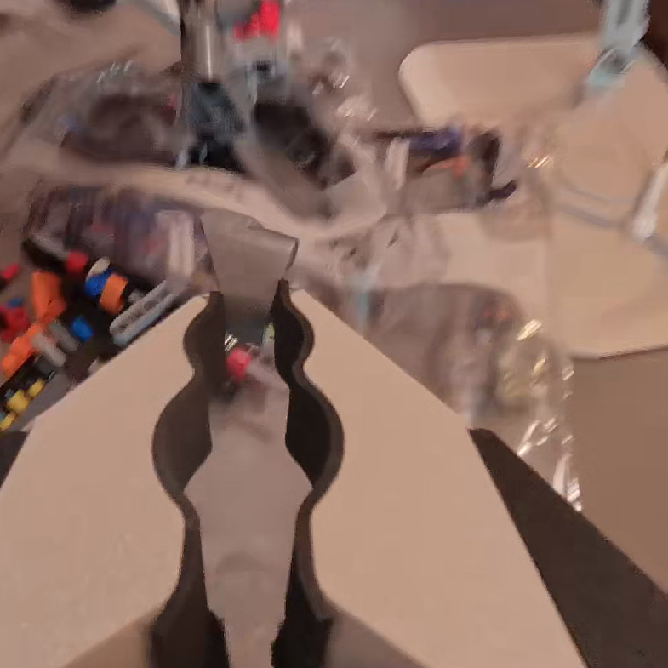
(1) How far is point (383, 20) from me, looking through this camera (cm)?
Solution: 45.7 centimeters or so.
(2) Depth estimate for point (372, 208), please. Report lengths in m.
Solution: It's about 0.307 meters away.
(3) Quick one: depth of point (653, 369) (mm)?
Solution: Somewhere near 338 millimeters.
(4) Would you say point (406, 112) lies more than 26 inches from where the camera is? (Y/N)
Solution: N
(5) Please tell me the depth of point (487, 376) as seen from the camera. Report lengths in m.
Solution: The camera is 0.281 meters from point (487, 376).
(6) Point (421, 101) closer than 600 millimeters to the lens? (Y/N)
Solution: Y
